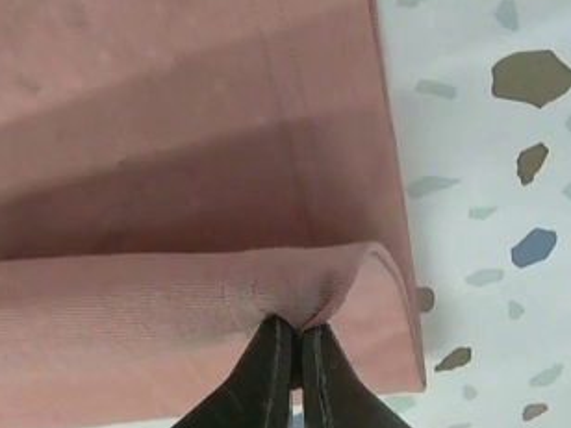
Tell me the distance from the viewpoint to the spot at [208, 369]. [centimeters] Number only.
24.7
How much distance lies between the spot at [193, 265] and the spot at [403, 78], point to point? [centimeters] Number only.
7.2
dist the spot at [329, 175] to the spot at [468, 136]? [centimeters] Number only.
3.9
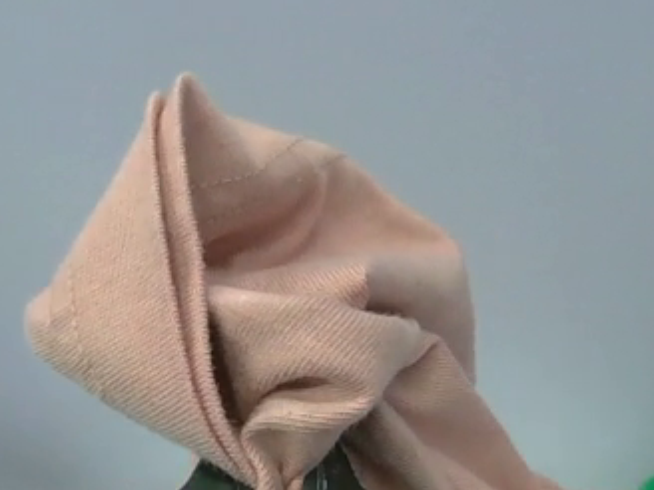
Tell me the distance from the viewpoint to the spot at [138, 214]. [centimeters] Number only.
11.3
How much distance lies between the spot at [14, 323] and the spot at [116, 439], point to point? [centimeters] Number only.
15.2
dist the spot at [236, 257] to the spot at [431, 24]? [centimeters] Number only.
36.4
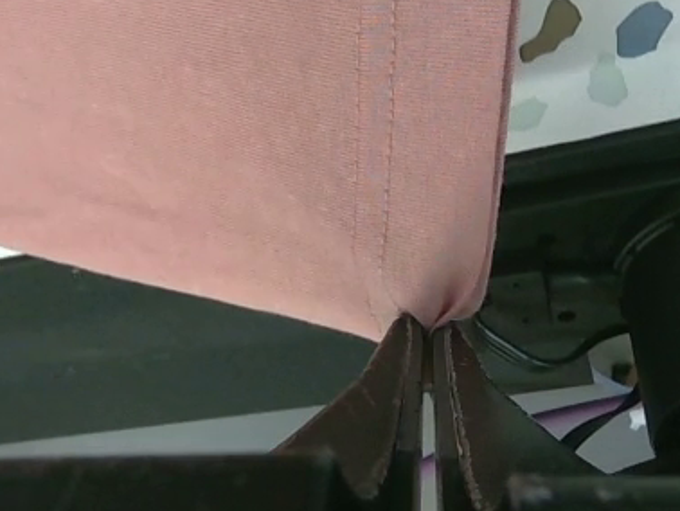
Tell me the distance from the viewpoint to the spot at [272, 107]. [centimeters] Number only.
18.4
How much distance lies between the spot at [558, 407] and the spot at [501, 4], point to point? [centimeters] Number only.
19.5
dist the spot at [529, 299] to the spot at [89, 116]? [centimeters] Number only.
14.5
